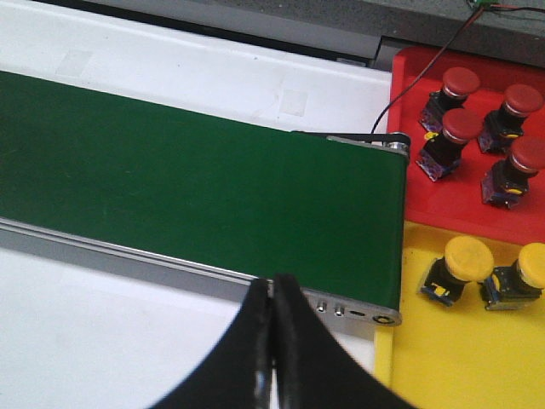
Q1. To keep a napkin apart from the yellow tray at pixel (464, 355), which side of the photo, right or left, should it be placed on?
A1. left

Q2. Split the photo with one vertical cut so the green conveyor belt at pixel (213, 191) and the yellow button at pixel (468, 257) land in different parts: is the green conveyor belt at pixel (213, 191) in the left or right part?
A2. left

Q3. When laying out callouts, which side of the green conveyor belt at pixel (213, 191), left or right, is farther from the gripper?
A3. left

